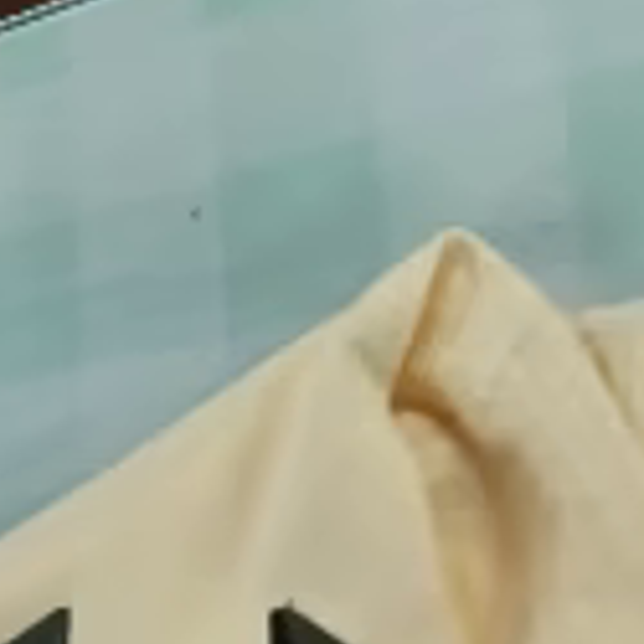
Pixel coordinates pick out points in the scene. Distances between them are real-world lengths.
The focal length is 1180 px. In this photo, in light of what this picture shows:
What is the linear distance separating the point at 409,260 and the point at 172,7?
0.296 ft

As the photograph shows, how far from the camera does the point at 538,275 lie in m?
0.242

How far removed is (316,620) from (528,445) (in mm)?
54

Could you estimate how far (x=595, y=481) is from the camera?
0.218 metres

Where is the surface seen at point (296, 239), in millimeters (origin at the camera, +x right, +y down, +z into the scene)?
(-6, -18, 262)

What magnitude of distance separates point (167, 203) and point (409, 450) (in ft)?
0.281

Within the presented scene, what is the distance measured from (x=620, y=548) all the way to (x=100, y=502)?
11.3 centimetres

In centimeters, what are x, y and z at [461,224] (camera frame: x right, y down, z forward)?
(2.8, -2.0, 25.0)

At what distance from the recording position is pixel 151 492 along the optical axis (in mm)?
258

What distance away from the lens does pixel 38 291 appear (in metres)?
0.283

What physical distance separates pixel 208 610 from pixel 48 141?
0.123 metres

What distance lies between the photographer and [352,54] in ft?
0.873

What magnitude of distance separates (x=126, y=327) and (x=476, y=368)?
0.085 metres

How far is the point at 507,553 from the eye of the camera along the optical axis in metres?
0.225

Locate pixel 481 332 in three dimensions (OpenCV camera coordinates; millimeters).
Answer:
(31, 2, 235)

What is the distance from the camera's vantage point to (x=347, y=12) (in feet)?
0.879

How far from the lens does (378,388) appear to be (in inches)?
9.40

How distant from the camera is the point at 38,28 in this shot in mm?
299
